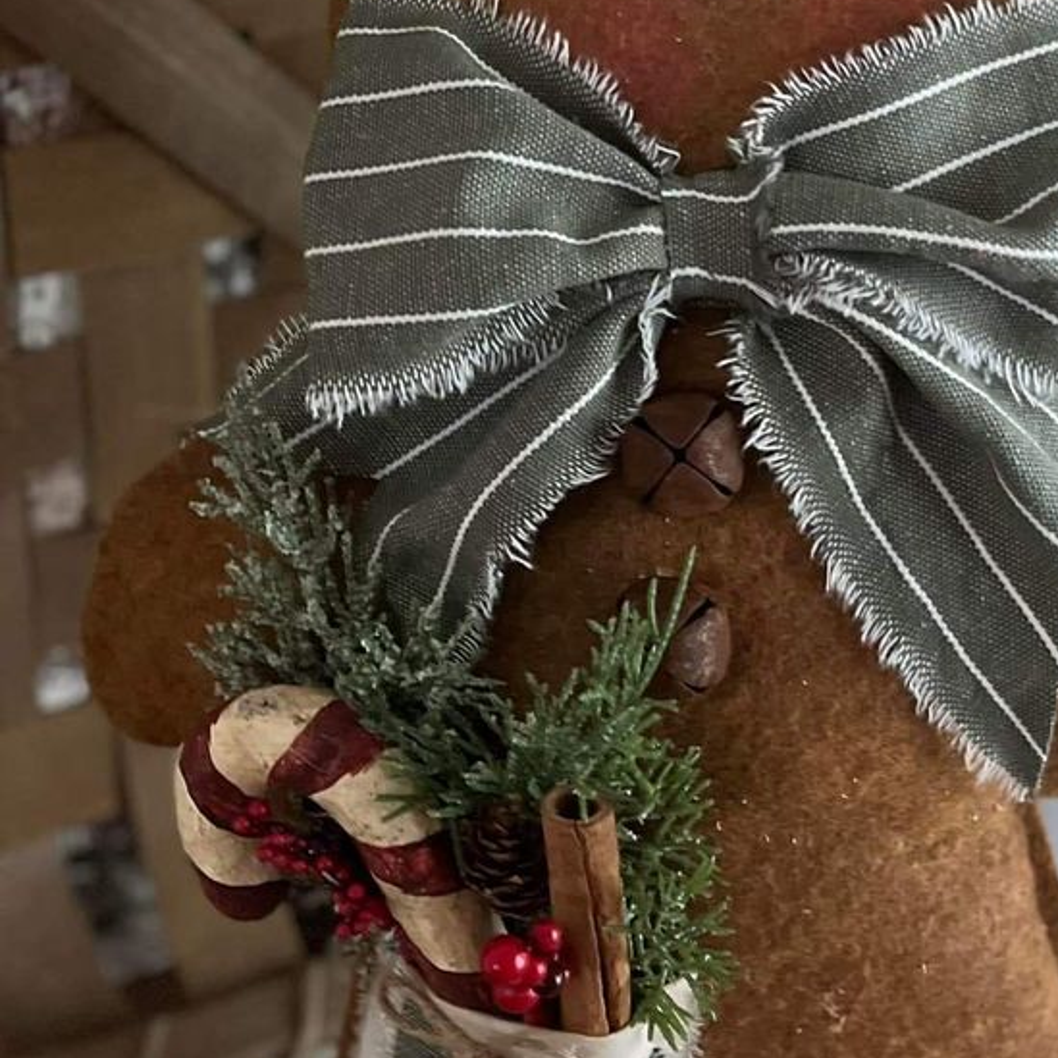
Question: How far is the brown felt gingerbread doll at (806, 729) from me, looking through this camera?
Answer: ~58.4 cm

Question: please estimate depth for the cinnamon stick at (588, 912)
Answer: ~54.5 cm

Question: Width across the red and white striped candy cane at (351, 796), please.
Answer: ~4.2 cm

